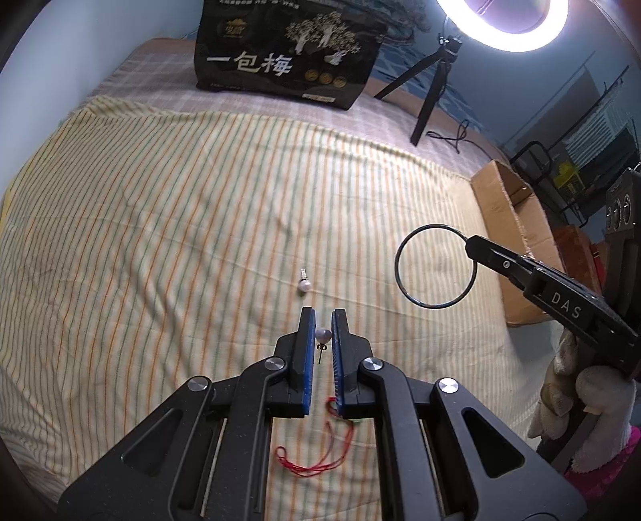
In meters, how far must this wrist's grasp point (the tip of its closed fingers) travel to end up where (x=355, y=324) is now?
0.076

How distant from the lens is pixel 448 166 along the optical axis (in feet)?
1.191

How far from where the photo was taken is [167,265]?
0.163 metres

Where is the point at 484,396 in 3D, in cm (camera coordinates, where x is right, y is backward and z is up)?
(19.0, -20.5, -16.6)

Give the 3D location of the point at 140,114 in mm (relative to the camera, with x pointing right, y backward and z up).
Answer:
(-218, -205, 169)

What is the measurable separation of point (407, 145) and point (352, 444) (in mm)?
389

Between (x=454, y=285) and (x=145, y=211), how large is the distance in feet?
1.046

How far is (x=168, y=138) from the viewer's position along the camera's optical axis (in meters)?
0.205

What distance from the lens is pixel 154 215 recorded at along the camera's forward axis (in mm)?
172

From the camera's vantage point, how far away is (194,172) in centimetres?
20.1

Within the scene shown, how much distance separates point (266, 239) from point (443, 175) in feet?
0.960

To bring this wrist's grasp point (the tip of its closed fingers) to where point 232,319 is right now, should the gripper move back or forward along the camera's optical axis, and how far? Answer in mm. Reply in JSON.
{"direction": "forward", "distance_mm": 38}

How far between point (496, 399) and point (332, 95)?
18.14 inches

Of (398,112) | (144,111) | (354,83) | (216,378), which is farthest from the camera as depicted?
(398,112)

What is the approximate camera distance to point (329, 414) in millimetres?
162

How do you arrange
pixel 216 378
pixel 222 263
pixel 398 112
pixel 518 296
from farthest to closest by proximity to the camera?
pixel 398 112 → pixel 518 296 → pixel 222 263 → pixel 216 378

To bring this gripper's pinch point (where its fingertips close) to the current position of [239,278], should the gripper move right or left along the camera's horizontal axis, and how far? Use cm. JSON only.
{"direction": "left", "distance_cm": 6.1}

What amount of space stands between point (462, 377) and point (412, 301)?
0.351 ft

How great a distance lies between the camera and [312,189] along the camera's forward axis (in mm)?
239

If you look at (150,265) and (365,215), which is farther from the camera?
(365,215)

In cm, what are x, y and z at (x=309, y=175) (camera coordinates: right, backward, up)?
(-1.1, -24.5, 8.1)

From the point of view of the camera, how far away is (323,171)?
0.831ft

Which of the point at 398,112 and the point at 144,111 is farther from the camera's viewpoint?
the point at 398,112

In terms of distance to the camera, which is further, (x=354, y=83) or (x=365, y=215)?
(x=354, y=83)

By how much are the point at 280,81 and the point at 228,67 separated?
7.4 centimetres

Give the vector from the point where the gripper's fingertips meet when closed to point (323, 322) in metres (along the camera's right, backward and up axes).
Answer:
(0.003, -0.059, -0.018)

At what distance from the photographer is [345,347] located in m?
0.091
